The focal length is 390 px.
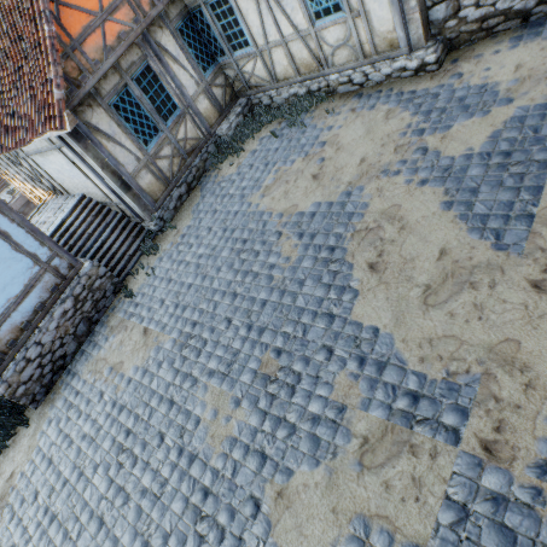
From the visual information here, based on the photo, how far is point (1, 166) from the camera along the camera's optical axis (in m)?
11.1

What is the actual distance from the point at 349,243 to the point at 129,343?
4.73m

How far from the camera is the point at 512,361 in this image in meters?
4.43

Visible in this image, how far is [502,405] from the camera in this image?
421 cm

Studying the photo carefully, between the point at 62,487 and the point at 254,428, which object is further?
the point at 62,487

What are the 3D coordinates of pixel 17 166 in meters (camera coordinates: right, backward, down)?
(-7.38, -10.58, -3.07)

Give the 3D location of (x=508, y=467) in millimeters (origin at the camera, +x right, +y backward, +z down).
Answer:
(2228, -3852, 1877)

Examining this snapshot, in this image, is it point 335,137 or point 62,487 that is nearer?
point 62,487

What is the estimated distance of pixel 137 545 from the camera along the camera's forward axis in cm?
490

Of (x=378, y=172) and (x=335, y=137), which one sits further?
(x=335, y=137)

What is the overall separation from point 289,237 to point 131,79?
5299mm

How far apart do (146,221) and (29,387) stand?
4647 millimetres

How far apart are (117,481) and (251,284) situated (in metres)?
3.93

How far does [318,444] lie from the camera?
4732mm

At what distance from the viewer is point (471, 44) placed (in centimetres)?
832

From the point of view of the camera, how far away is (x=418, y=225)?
615 centimetres

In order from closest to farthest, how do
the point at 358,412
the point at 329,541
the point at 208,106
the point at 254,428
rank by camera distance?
the point at 329,541 < the point at 358,412 < the point at 254,428 < the point at 208,106

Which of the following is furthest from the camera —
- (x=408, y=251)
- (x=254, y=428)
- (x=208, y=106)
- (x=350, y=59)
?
(x=208, y=106)

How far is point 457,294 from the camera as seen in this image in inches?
204

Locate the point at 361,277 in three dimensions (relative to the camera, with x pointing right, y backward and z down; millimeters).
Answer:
(1293, -6026, 77)

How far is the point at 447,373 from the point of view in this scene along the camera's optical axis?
4629mm

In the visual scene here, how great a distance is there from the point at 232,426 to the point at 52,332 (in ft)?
16.1

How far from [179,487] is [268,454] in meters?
1.44
